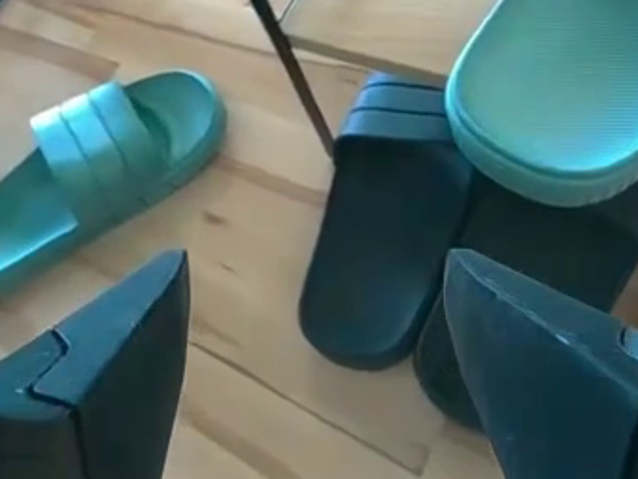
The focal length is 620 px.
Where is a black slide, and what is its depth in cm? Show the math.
Pixel: (404, 174)
Opposite edges: (325, 209), (451, 242)
Size in pixels = √((451 − 325)² + (242 − 209)²) = 130 px
Actual size ≈ 8.0 cm
Distance from the camera = focal length × actual size / size in pixels = 620 × 8.0 / 130 = 38.2 cm
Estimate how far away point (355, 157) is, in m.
0.388
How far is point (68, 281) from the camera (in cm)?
46.9
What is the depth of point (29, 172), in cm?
50.0
